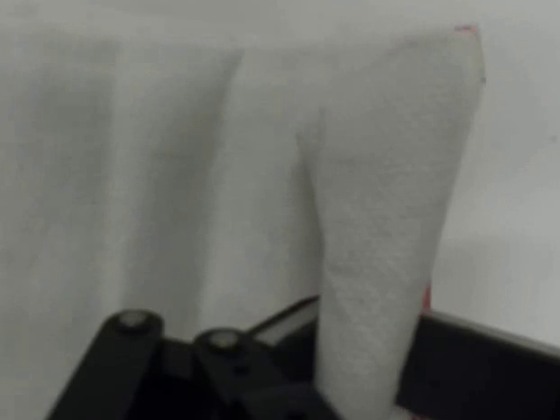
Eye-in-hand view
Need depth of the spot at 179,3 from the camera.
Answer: 19 cm
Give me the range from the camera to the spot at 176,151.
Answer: 19 cm
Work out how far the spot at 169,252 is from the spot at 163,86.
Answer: 5 cm
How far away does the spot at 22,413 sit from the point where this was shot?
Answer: 18 cm
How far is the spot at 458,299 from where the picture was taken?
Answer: 22 cm
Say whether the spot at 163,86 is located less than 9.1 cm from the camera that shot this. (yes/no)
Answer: No
